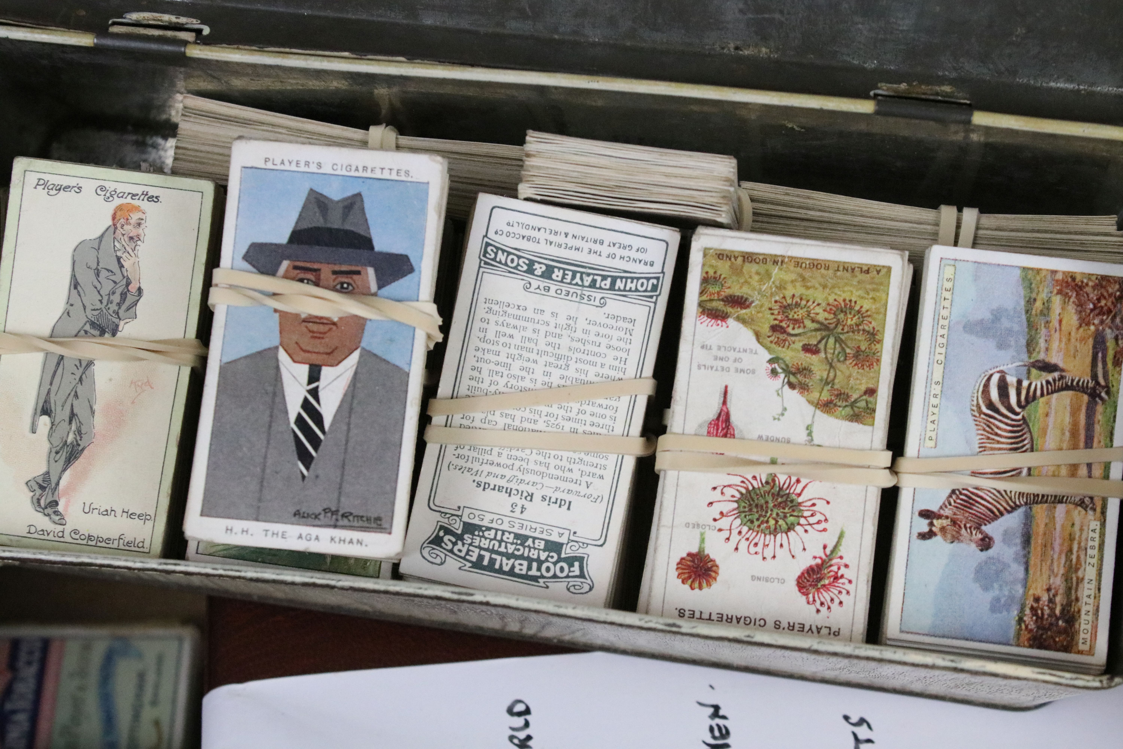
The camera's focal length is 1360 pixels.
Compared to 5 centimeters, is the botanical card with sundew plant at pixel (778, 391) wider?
no
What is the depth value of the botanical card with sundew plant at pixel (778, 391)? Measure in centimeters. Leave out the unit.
22.9
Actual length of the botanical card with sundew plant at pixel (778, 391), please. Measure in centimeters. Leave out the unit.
6.6
